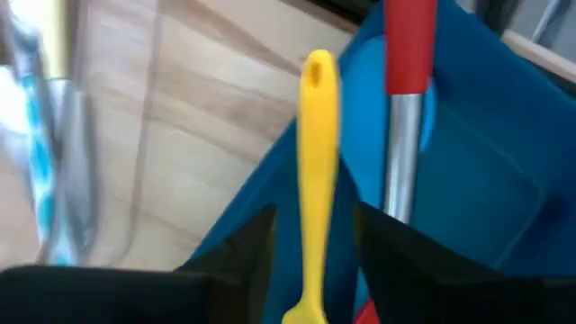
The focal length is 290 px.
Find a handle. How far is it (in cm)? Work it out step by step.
Position in the image: (410, 13)
Endpoints: (388, 47), (433, 47)
Apparent size = 433 - 388 = 45 px
Physical size: about 2.1 cm
Depth = focal length * physical size / apparent size = 290 * 2.1 / 45 = 13.5 cm
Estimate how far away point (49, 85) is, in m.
0.18
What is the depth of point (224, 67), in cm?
19.5
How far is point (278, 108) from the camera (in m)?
0.20
